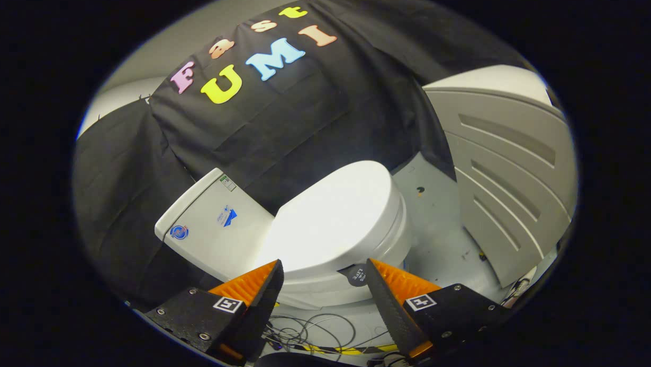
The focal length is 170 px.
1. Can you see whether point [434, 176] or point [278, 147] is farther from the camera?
point [278, 147]
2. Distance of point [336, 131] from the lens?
about 39.5 in
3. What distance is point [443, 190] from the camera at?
about 26.5 in
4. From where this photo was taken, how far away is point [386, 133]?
about 40.2 in
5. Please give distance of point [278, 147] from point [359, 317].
about 42.1 in
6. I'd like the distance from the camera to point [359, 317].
about 15.7 in
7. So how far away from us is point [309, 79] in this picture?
about 34.7 in
